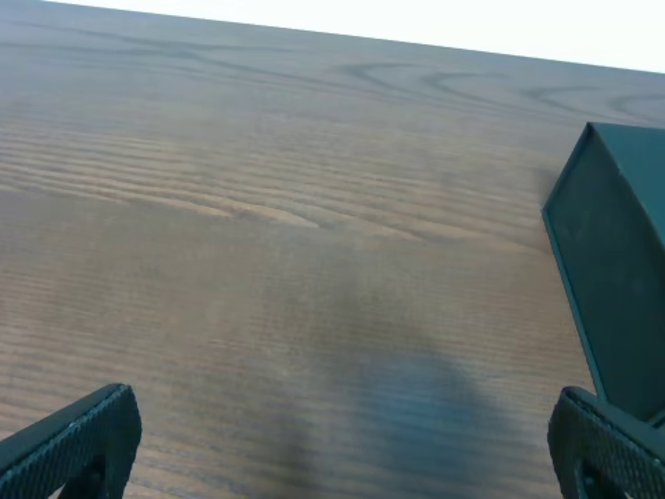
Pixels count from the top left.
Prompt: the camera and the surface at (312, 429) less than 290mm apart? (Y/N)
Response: Y

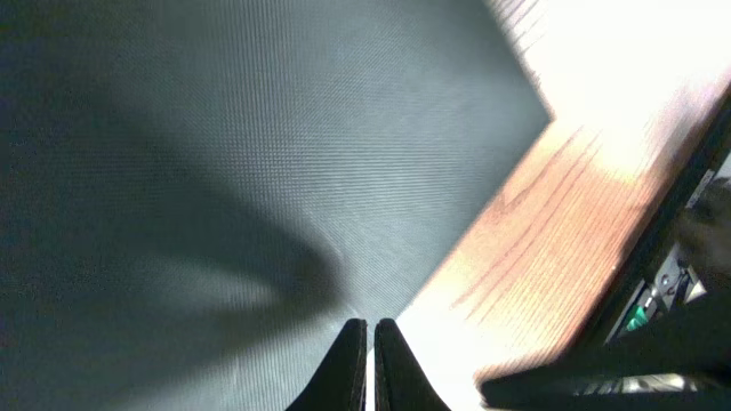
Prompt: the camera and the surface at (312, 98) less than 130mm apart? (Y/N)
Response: N

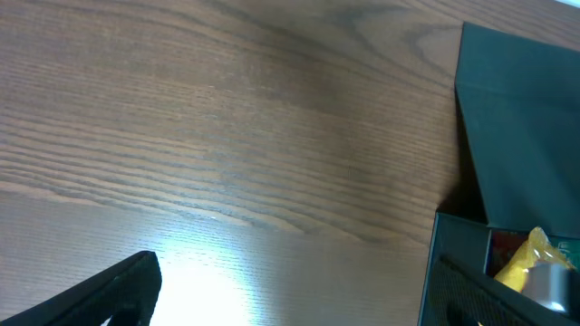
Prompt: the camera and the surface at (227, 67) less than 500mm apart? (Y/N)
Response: Y

